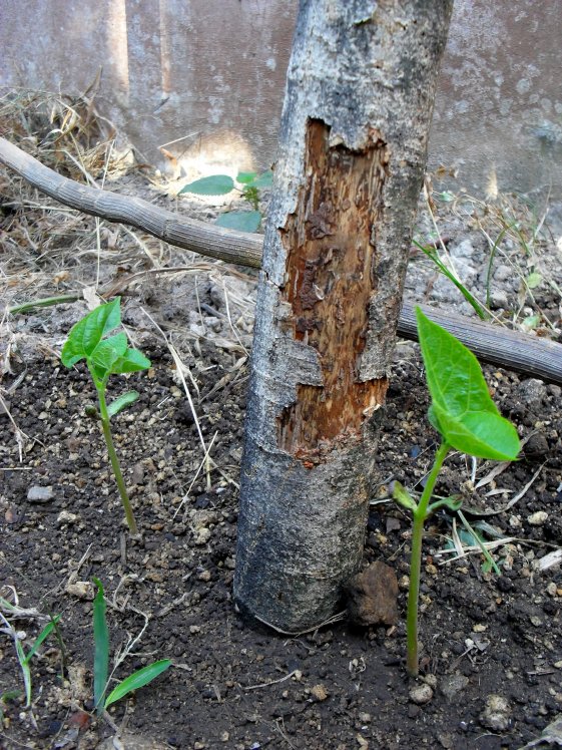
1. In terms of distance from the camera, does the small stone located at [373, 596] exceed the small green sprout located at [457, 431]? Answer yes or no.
yes
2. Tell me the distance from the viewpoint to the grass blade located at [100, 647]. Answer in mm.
515 millimeters
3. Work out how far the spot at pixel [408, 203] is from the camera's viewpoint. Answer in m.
0.485 meters
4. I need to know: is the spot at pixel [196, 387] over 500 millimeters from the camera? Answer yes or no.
yes
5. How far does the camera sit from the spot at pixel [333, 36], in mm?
454 millimeters
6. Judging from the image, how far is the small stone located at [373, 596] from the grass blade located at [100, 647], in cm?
13.7 centimeters
